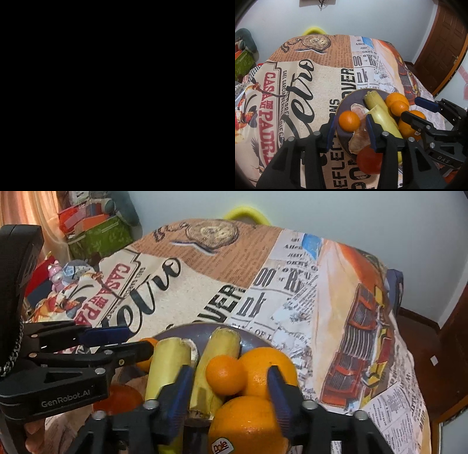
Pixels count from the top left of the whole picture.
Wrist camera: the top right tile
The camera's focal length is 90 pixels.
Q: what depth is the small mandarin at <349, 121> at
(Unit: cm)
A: Approx. 13.7 cm
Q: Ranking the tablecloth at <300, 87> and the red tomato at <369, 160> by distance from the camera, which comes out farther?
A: The tablecloth
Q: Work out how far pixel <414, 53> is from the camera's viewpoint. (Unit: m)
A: Approx. 1.520 m
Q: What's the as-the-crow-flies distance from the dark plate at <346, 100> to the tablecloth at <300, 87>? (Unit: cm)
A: Approx. 11.0 cm
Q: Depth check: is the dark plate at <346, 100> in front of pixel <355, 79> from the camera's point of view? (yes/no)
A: Yes
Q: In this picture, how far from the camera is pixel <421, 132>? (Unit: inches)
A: Approx. 3.1 in
